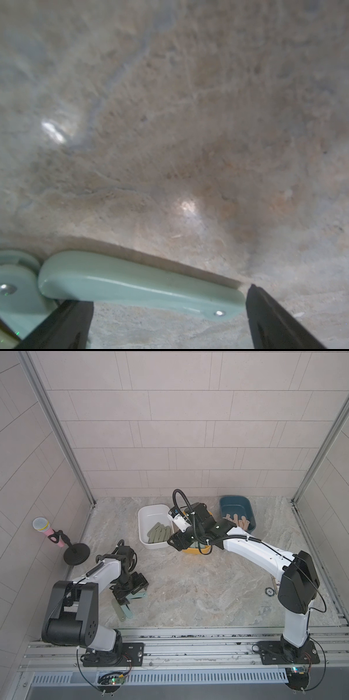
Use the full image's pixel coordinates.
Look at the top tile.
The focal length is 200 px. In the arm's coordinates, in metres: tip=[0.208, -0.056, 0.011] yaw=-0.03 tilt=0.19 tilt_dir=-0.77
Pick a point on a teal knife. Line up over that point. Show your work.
Teal knife: pixel (141, 283)
Where the gripper would land: (172, 293)
Error right in the image ≈ -0.013 m
Error up in the image ≈ 0.022 m
Image right, in the arm's axes = (cos(yaw), sin(yaw)) = (cos(-0.03), sin(-0.03)) = (1.000, -0.030)
Image up, in the arm's axes = (-sin(yaw), cos(yaw)) = (0.030, 1.000)
Move = error right × image right + error up × image up = -0.013 × (1.000, -0.030) + 0.022 × (0.030, 1.000) = (-0.012, 0.022) m
Goal = tip + move = (0.208, -0.056) + (-0.012, 0.022) = (0.196, -0.034) m
Distance to move = √((-0.012)² + 0.022²) = 0.025 m
Lined up before the move (within 0.02 m)? 0.025 ≥ 0.02, so no
